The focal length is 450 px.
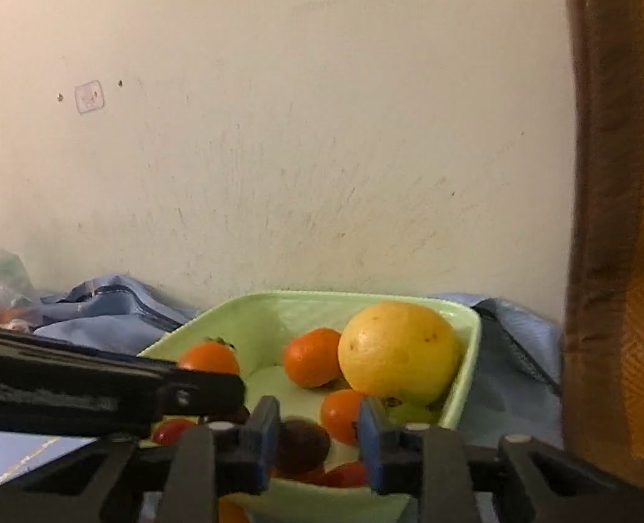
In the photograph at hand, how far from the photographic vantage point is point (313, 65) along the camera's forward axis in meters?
0.253

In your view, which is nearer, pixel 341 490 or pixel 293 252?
pixel 341 490

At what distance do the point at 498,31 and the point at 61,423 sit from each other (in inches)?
9.94

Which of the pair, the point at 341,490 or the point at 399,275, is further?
the point at 399,275

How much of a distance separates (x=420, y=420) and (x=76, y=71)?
1.157 feet

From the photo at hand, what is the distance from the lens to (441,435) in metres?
0.089

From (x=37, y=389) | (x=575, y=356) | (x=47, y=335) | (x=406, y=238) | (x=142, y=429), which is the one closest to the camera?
(x=37, y=389)

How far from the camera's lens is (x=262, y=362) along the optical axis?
12.07 inches

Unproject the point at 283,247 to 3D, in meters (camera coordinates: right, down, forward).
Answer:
(-0.026, -0.010, 0.309)

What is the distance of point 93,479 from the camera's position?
0.065 m

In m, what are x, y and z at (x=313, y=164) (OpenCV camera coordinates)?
(-0.005, -0.060, 0.278)

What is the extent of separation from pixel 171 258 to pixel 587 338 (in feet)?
0.981

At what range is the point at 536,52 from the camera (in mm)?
206

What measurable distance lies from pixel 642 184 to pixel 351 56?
173mm

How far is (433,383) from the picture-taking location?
0.214 m

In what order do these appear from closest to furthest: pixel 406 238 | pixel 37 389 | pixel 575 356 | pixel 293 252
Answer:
pixel 37 389 < pixel 575 356 < pixel 406 238 < pixel 293 252

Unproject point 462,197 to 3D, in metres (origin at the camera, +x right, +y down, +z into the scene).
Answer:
(0.080, -0.037, 0.253)

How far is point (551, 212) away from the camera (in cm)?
23.6

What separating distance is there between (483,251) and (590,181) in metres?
0.078

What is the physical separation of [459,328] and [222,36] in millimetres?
227

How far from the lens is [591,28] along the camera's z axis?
170 mm

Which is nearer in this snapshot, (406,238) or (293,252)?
(406,238)

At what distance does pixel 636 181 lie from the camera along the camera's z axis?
0.192m
